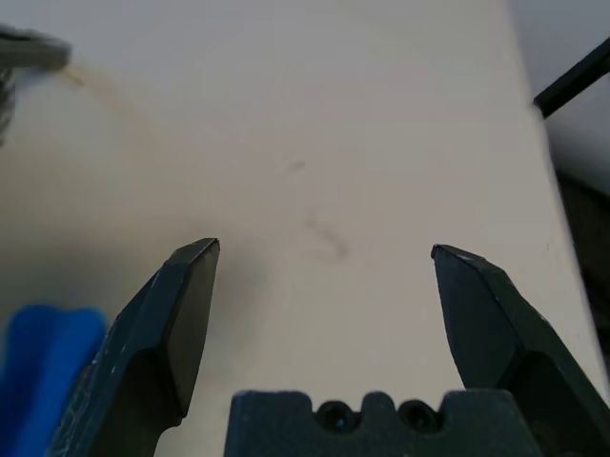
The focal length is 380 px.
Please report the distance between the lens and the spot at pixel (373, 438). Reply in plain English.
The depth is 0.058 meters.

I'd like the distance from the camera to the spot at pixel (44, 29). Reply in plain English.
Estimated at 0.219 meters.

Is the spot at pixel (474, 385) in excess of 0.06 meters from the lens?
yes

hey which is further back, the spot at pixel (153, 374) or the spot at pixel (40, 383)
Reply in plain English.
I'd go with the spot at pixel (40, 383).

